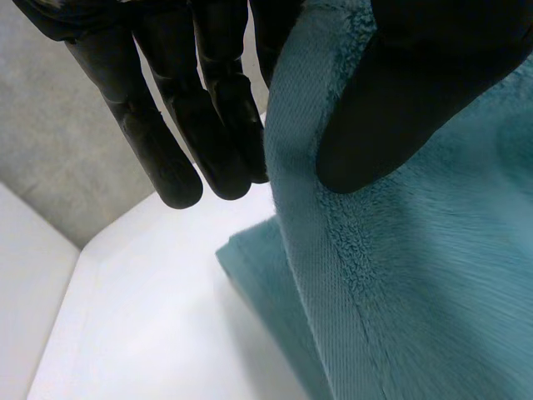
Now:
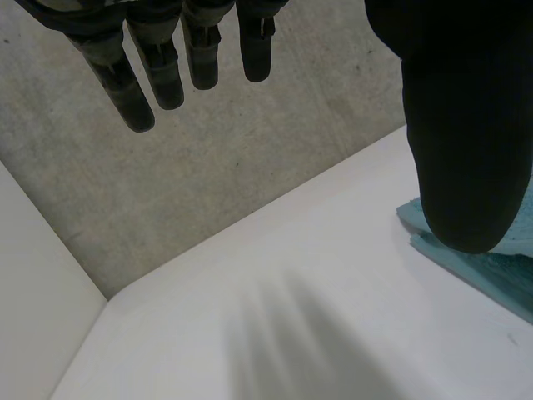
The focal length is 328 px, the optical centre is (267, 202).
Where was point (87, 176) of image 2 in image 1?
[31, 123]
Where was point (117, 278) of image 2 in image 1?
[85, 227]
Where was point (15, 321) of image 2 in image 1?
out of view
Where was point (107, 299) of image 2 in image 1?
[81, 249]
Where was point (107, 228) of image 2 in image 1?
[64, 178]
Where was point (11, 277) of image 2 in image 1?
out of view
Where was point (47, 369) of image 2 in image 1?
[37, 318]
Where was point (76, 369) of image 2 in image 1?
[66, 315]
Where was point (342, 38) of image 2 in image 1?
out of view
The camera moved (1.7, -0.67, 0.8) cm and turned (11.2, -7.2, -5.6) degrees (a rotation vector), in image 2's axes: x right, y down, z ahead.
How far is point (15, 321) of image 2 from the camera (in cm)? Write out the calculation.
In image 1: out of view, so can't triangulate
Depth by eye ≈ 41.3 cm
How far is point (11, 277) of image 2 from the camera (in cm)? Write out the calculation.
In image 1: out of view, so can't triangulate
Depth by eye ≈ 44.7 cm
